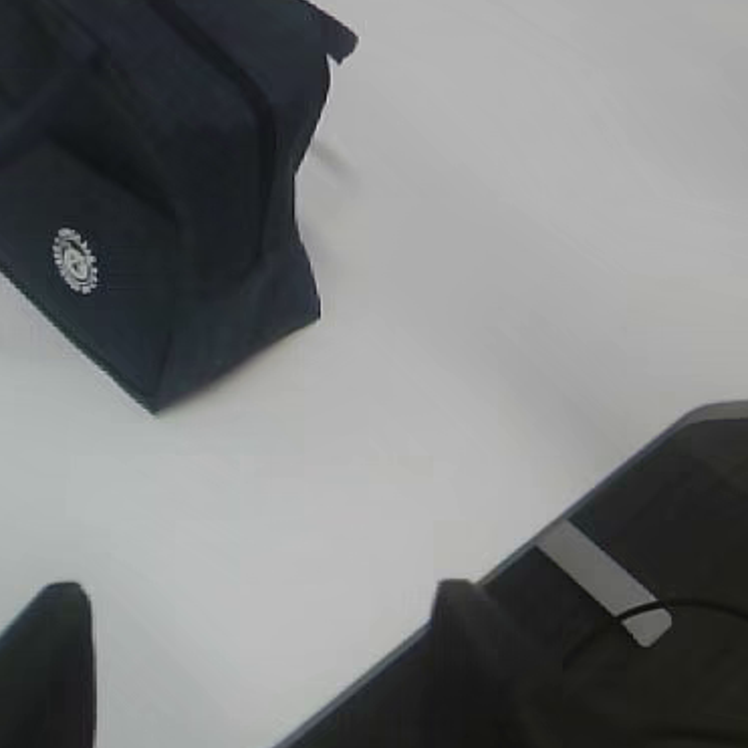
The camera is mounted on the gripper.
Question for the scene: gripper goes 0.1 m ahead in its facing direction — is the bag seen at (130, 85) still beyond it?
yes
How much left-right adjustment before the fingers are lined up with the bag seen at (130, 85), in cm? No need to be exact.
left: 5 cm
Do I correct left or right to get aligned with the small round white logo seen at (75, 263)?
left
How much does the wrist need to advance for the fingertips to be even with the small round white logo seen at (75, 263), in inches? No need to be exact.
15 in
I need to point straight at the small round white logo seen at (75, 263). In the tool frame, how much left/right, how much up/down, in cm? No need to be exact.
left: 9 cm, down: 4 cm
